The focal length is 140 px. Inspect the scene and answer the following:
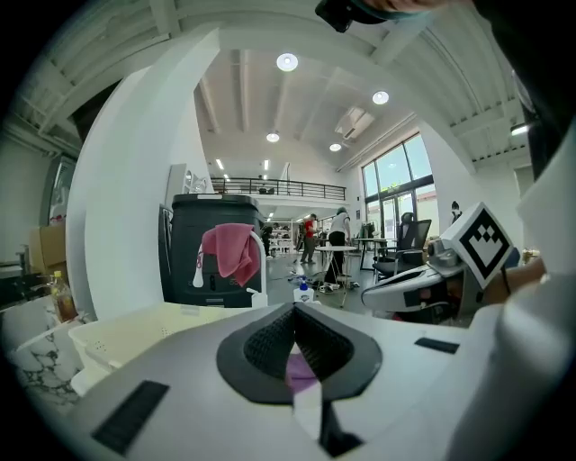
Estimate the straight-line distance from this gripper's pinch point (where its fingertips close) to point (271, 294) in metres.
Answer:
1.901

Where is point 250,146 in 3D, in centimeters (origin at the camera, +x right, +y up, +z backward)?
(-163.7, 362.8, -495.9)

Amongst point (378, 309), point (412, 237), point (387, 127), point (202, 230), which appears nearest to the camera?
point (378, 309)

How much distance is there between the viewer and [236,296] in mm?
693

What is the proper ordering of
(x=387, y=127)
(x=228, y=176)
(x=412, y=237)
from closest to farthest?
1. (x=412, y=237)
2. (x=387, y=127)
3. (x=228, y=176)

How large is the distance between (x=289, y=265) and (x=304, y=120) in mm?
5196

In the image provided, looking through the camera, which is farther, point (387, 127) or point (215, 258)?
point (387, 127)

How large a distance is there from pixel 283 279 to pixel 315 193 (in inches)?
184.54

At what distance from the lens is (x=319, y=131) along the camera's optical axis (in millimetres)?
4705

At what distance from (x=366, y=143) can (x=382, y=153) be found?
72.7 centimetres

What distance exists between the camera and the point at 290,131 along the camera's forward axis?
4.764 m

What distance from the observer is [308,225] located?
382.6cm

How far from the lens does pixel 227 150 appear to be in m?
4.834

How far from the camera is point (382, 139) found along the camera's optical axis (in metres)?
3.805

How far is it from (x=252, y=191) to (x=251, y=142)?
81.23 inches

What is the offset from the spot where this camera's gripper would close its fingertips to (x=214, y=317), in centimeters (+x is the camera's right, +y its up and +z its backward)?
(-26.1, -22.8, -26.9)

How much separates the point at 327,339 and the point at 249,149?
6334mm

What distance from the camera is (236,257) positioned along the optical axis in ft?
1.180

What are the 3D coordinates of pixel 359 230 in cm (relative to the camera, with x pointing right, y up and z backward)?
(294.4, 10.9, -539.8)

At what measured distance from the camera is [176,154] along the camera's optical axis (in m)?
1.552

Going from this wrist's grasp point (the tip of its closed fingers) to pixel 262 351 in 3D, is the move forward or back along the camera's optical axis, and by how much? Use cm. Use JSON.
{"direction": "back", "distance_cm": 4.9}

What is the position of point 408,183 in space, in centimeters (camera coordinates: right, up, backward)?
(393.2, 168.1, -353.4)

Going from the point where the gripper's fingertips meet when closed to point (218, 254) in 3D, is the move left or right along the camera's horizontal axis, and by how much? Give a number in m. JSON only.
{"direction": "left", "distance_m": 0.203}

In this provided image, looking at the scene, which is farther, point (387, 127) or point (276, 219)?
point (276, 219)

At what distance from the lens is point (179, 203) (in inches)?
24.01

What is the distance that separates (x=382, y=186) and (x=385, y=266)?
4727 millimetres

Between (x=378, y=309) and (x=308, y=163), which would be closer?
(x=378, y=309)
